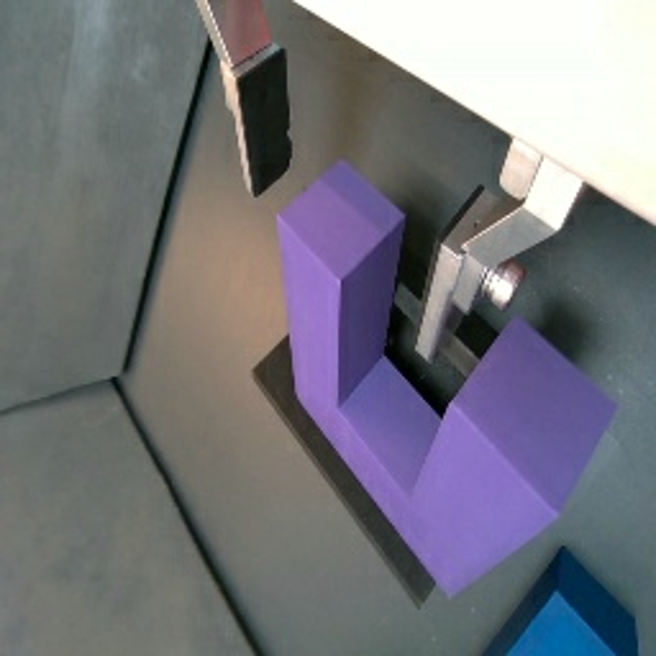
Distance from pixel (x=298, y=221) to pixel (x=503, y=242)? Give it in mm. Number only.
Answer:
61
How far does the camera sit from pixel (x=544, y=357)? Give it in mm. Number only.
Answer:
106
What distance is pixel (x=465, y=306) from the camera at? Give it in mm. Number only.
Answer:
117
